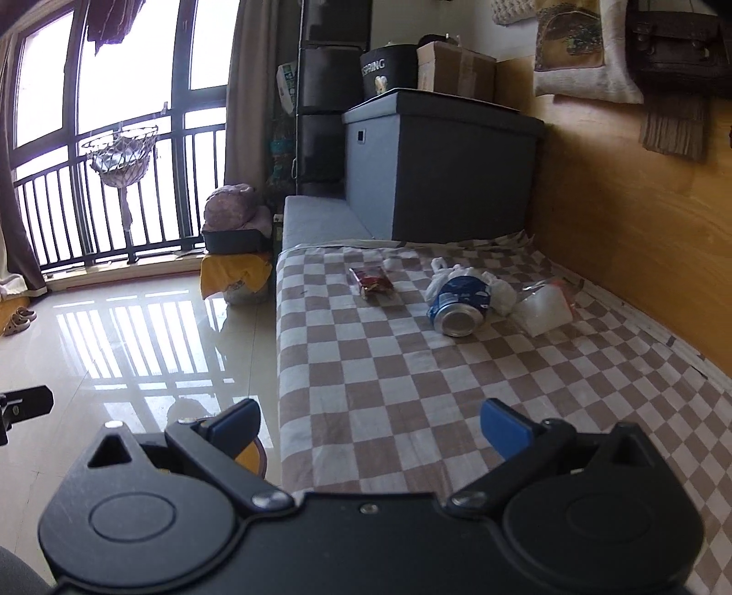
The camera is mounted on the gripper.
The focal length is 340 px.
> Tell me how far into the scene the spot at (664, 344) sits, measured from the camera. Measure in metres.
roughly 0.422 m
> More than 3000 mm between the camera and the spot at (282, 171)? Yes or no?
no
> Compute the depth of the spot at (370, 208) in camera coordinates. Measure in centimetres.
roughly 87.8 cm
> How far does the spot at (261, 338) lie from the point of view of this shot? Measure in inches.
roughly 55.0 in
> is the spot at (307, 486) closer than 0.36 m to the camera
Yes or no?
yes
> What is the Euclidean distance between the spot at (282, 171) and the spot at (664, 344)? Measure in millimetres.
roughly 1732 mm
